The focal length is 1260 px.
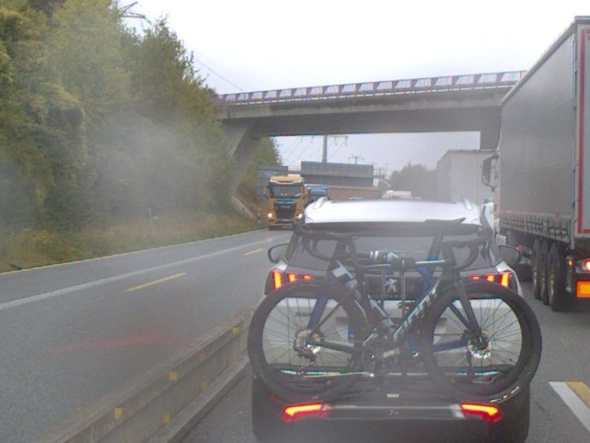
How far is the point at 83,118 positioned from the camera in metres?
45.1

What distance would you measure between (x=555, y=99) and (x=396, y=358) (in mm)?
10271

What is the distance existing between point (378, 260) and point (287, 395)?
2.87 ft

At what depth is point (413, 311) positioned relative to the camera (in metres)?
7.04

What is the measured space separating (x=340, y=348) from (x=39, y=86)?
3901cm

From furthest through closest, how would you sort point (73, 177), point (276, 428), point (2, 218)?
point (73, 177), point (2, 218), point (276, 428)

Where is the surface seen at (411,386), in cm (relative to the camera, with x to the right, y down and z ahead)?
(64, 86, 689)

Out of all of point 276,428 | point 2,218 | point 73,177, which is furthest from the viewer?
point 73,177

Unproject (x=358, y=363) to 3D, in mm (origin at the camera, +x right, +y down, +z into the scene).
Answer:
(355, 753, 7007)

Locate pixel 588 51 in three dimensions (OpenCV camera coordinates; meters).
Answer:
(3.86, -2.14, 16.23)

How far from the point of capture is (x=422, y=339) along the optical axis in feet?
22.9

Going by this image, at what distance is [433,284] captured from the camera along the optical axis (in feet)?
23.5

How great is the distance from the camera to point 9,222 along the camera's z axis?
40.3 metres

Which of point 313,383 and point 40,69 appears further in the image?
point 40,69

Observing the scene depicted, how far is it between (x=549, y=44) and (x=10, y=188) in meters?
26.9

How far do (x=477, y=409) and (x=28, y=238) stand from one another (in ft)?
95.5

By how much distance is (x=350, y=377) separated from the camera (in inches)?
272

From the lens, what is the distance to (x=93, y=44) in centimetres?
6146

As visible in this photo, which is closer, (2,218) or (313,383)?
(313,383)

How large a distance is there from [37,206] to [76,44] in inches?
719

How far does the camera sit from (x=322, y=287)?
6.99 metres

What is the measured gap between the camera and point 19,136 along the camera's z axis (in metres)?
41.7
